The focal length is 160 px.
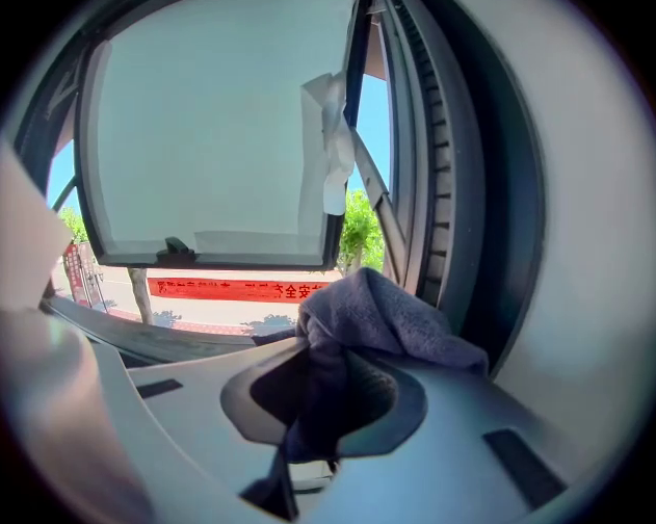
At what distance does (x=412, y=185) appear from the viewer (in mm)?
83

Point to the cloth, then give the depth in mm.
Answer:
[390, 317], 82 mm

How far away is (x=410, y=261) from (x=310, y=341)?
80 mm

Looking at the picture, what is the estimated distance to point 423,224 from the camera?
0.075 m

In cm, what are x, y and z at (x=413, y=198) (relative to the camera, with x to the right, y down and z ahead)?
(5.1, -3.9, 8.3)

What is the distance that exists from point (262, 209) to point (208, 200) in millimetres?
128

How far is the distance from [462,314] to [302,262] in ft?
1.103

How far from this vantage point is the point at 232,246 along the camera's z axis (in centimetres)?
34.9

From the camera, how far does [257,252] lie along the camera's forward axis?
0.367 metres

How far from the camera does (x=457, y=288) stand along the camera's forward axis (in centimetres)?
6.2

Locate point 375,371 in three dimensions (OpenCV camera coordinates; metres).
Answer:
(0.023, 0.053, 0.065)

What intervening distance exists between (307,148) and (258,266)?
0.920 feet

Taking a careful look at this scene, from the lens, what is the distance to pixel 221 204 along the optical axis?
29.9 centimetres

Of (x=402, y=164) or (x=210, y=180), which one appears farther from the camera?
(x=210, y=180)

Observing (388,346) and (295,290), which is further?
(295,290)

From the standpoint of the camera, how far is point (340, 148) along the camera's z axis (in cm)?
20.6

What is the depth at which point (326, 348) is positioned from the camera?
86mm

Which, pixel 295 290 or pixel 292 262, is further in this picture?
pixel 295 290
